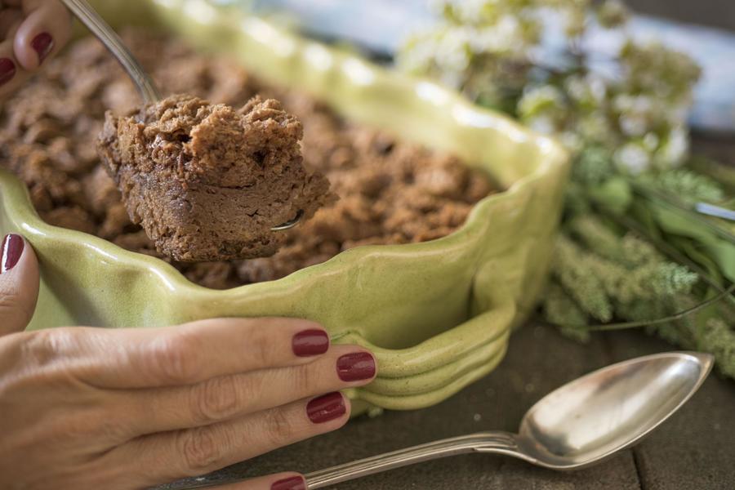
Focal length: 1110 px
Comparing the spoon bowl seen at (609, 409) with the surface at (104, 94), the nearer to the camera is the spoon bowl seen at (609, 409).
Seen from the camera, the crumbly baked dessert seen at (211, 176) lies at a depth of thirty-one centimetres.
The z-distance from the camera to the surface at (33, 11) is thirty-eight centimetres.
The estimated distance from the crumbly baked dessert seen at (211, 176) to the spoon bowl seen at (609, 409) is fifteen centimetres.
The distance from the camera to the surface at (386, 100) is forty-four centimetres.
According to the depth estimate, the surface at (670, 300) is thirty-nine centimetres from the camera.
